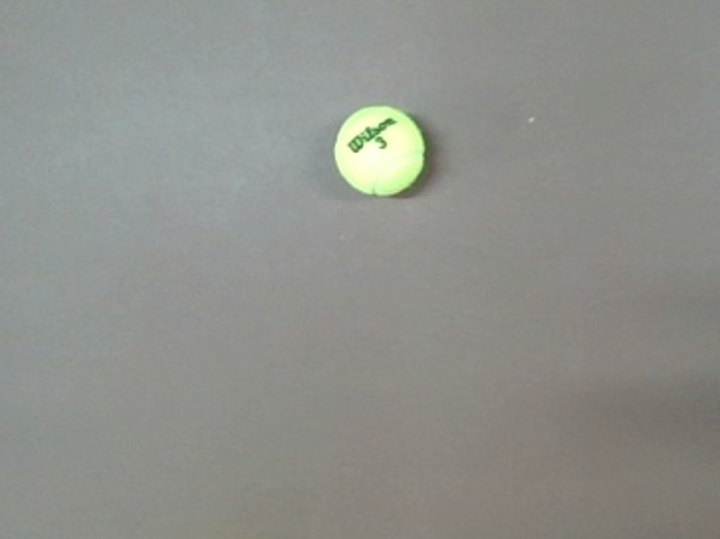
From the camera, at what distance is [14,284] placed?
719 millimetres

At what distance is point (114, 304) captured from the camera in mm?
704

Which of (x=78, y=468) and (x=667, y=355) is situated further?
(x=78, y=468)

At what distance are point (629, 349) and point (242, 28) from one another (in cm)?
41.6

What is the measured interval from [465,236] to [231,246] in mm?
200

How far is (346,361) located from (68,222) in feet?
0.88

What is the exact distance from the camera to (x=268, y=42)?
0.66 m

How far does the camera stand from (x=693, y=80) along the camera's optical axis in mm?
598

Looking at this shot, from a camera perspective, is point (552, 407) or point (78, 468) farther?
point (78, 468)

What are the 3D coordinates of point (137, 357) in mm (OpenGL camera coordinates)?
(-194, -79, -705)

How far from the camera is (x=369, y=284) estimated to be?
661mm

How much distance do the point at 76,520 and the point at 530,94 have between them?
1.836 feet

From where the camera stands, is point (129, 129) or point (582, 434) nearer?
point (582, 434)

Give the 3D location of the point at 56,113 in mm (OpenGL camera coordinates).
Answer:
(-253, 129, -696)

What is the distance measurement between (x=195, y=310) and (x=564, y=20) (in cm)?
39.2

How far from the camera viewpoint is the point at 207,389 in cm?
69.7

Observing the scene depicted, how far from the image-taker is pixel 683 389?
2.040 ft

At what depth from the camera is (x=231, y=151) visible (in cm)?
67.2

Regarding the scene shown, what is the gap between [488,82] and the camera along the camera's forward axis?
0.63 m

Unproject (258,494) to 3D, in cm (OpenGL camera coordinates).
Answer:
(-9.1, -20.4, -69.8)

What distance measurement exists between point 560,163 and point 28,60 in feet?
1.48
